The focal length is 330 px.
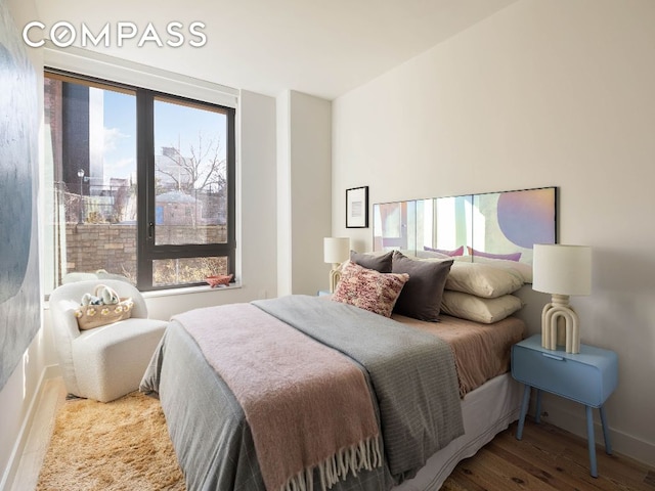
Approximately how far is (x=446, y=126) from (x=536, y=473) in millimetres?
2397

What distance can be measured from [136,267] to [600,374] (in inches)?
147

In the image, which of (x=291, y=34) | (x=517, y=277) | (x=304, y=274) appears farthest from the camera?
(x=304, y=274)

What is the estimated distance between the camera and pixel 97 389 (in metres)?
2.28

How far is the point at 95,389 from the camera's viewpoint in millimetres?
2291

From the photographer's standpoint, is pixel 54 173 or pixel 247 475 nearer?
pixel 247 475

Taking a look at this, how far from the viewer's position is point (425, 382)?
5.02ft

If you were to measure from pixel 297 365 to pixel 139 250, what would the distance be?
2.69 meters

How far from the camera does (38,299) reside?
2.12 meters

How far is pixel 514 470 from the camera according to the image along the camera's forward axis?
1.73 metres

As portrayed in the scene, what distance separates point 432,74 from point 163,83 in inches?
104

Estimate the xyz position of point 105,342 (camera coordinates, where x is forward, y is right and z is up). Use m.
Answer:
(2.29, -1.53, -0.67)

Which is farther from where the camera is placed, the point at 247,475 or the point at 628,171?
the point at 628,171

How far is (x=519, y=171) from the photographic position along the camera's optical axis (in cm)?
230

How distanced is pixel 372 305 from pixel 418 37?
2.20 metres

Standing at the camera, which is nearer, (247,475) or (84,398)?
(247,475)

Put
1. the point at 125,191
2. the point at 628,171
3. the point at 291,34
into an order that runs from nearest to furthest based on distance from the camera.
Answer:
1. the point at 628,171
2. the point at 291,34
3. the point at 125,191

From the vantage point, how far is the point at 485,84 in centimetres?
248

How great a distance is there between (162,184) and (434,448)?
337 cm

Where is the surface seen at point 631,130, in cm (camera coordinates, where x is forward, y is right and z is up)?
(184, 168, 64)

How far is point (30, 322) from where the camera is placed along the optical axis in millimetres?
1811

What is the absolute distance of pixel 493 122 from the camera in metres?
2.44

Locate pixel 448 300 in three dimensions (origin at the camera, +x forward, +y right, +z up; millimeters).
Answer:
(2287, 833, -376)
